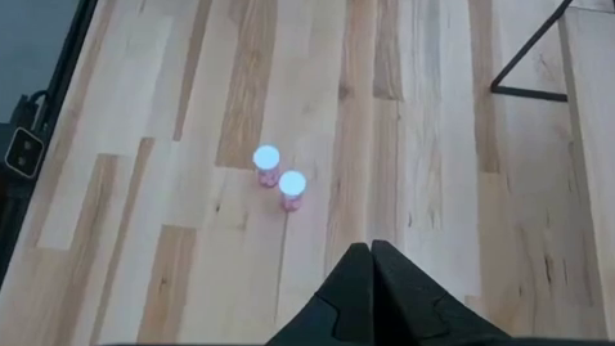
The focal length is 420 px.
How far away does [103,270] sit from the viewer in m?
0.431

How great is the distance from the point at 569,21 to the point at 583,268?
27.1 cm

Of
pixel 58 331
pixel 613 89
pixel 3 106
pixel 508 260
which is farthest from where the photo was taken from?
pixel 3 106

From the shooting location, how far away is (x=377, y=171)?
48.9cm

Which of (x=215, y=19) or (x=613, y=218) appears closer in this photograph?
(x=613, y=218)

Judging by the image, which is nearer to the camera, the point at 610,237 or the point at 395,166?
the point at 610,237

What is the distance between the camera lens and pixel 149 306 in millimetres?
421

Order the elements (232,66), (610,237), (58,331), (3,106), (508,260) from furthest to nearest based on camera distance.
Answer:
(3,106) → (232,66) → (508,260) → (58,331) → (610,237)

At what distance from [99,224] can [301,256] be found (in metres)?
0.217

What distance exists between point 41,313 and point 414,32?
545 millimetres

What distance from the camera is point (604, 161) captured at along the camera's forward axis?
34.3 cm

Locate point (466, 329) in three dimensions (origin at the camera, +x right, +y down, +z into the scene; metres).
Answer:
(0.024, 0.024, 0.060)

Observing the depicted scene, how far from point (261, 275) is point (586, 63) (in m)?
0.378

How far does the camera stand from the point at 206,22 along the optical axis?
55.2cm

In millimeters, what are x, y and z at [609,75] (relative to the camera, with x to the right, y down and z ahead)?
(281, -91, 377)

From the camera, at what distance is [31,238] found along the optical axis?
43.9 centimetres

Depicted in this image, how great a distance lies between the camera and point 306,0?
0.575m

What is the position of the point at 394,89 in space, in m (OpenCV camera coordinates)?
(0.111, -0.106, 0.532)

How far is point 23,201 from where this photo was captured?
0.451 meters

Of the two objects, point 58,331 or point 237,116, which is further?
point 237,116

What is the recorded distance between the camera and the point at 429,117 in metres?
0.520

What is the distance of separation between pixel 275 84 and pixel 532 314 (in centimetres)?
39.7

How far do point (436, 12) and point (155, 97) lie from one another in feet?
1.288
